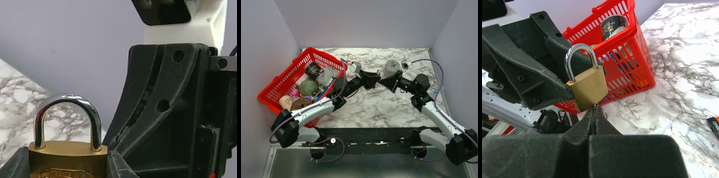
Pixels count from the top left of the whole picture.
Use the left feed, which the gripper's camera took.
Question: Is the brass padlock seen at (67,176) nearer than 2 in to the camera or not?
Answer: no

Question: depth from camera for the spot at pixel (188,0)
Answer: 8.4 in

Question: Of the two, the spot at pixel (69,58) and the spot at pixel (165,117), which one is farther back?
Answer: the spot at pixel (69,58)

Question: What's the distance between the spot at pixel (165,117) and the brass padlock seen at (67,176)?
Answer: 2.9 in

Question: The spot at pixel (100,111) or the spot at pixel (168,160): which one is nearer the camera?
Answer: the spot at pixel (168,160)

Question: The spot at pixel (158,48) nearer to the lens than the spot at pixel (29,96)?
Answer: yes

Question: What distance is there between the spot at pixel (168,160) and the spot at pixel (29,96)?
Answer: 22.0 in

